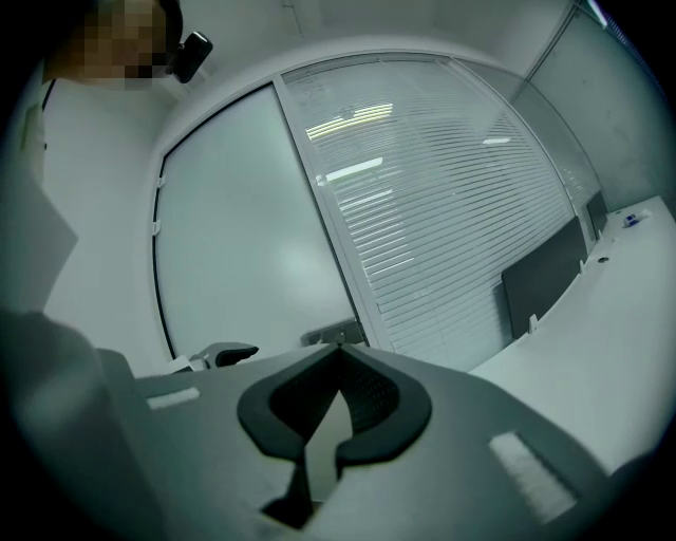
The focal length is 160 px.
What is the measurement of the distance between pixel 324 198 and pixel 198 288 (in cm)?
56.8

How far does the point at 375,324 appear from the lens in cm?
39.5

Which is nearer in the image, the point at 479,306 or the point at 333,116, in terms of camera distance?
the point at 479,306

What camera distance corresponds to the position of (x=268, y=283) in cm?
45.7

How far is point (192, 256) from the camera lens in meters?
0.495

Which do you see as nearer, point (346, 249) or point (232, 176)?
point (346, 249)

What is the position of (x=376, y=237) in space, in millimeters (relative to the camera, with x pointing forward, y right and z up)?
(432, 100, 79)

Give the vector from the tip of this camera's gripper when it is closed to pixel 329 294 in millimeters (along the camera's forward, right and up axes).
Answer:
(332, -24, -26)

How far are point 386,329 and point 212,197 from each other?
771 mm

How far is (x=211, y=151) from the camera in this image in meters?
0.534

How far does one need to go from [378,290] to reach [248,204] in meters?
0.503

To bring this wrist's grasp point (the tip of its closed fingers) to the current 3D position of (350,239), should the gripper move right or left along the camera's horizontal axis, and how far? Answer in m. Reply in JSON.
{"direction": "right", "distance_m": 0.033}

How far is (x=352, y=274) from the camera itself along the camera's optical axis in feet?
1.357

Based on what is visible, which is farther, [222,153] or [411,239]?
[222,153]

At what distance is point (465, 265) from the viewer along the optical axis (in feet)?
1.312

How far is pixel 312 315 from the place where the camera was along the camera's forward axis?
1.440 feet

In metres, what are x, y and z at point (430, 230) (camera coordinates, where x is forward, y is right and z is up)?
(0.418, 0.258, 0.100)

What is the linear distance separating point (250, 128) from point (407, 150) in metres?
0.660

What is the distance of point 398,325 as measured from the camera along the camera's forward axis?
408 mm

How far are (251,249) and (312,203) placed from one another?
24.0 centimetres

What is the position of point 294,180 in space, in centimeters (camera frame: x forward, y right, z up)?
(47.4, -15.0, 27.9)

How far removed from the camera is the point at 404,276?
41.8cm

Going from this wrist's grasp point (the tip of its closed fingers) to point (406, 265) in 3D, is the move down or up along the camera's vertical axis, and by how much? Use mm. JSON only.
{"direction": "up", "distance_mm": 53}

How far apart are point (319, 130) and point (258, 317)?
674mm

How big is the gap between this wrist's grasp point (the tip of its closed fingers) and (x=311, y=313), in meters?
0.351
